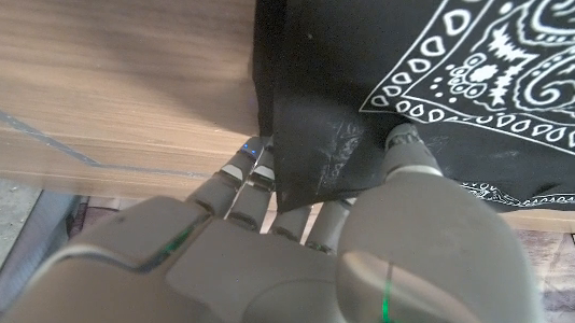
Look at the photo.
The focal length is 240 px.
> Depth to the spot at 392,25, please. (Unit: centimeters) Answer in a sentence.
From where the picture was taken, the spot at 392,25 is about 8.1 centimeters away.
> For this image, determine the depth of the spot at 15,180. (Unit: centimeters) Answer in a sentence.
The distance from the camera to the spot at 15,180 is 41.8 centimeters.
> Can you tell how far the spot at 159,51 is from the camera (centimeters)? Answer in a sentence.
The depth of the spot at 159,51 is 12.2 centimeters.
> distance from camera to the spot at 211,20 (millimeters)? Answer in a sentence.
Relative to the camera, the spot at 211,20 sits at a depth of 104 millimeters.
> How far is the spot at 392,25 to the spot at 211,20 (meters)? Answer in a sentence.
The distance from the spot at 392,25 to the spot at 211,20 is 0.072 meters.
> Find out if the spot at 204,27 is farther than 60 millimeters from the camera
Yep.
